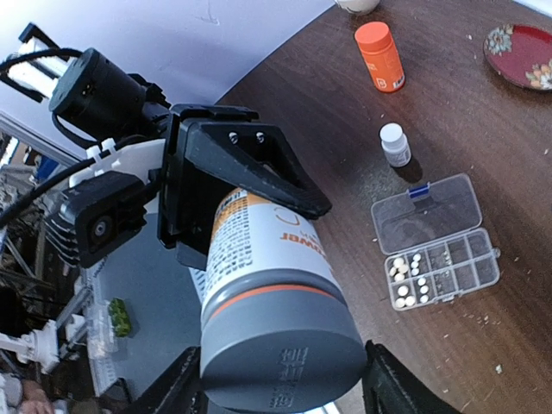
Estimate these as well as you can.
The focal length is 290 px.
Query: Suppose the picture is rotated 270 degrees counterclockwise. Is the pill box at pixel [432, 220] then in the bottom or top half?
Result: bottom
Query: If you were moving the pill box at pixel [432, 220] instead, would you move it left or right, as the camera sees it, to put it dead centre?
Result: left
